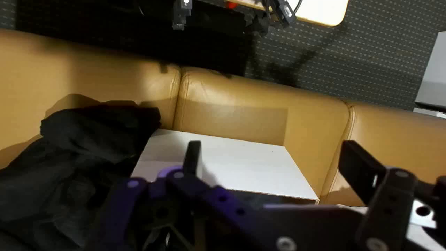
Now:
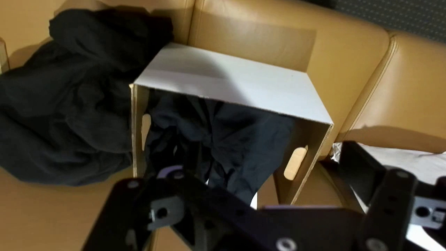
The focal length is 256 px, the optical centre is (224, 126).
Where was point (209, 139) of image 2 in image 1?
hidden
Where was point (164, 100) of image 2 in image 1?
hidden
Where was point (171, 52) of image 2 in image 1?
[160, 140]
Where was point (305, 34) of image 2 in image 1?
[278, 112]
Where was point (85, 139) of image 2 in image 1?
[73, 239]
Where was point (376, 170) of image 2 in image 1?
on the gripper
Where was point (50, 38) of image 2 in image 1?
[39, 136]
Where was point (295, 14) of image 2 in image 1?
[267, 97]
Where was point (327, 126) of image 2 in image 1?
[314, 201]
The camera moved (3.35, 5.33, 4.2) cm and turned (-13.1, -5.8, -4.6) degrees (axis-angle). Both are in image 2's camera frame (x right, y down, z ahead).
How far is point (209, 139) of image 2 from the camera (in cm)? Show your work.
Same point in image 1: hidden, so can't triangulate
Estimated depth ≈ 57.2 cm
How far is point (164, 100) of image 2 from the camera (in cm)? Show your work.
Same point in image 1: hidden, so can't triangulate
Estimated depth ≈ 48.6 cm
